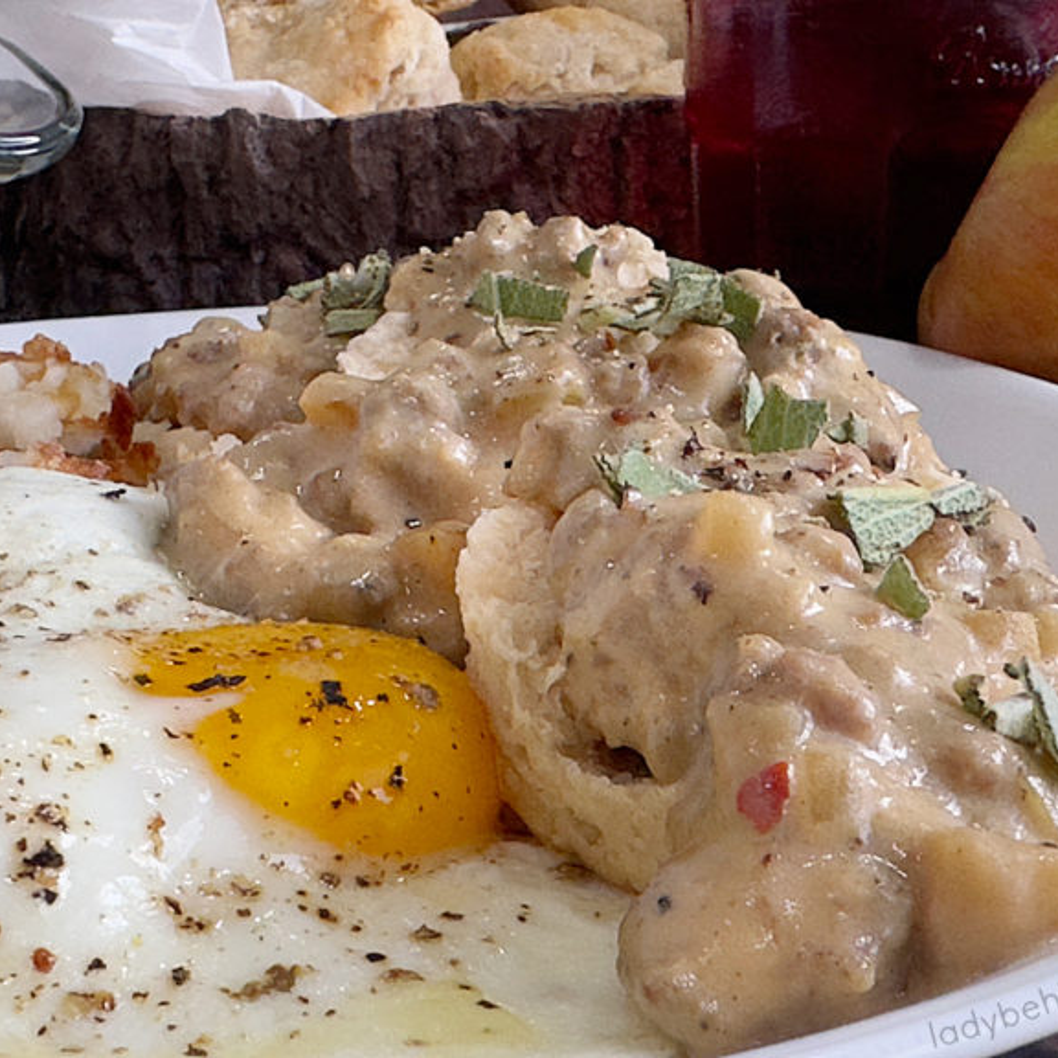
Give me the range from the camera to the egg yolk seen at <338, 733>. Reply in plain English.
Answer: Relative to the camera, the egg yolk seen at <338, 733> sits at a depth of 29.4 cm.
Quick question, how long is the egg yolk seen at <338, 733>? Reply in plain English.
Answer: The overall length of the egg yolk seen at <338, 733> works out to 4.4 cm.
